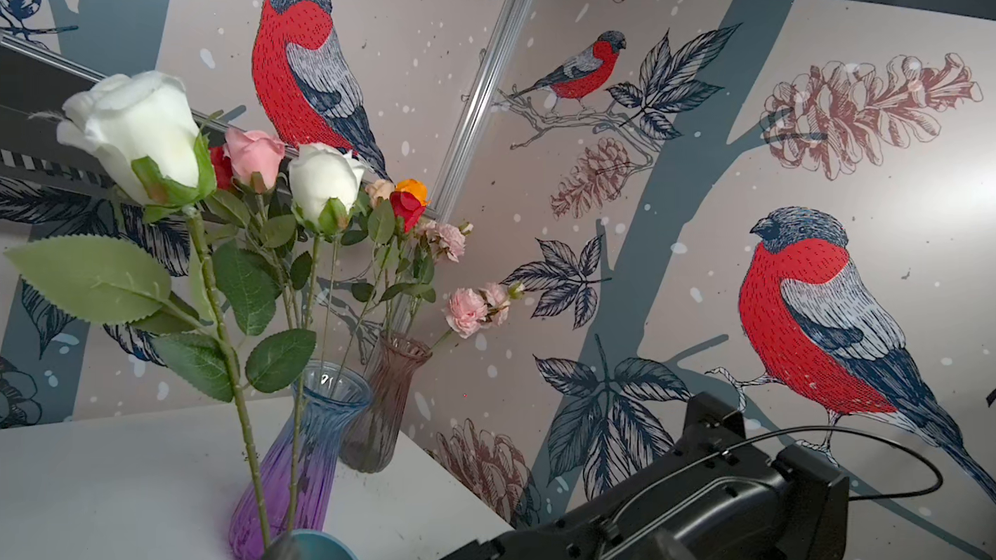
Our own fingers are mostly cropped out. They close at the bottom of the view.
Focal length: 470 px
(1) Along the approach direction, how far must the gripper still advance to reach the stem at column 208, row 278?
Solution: Around 6.2 inches.
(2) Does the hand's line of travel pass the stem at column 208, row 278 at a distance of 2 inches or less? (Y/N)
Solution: N.
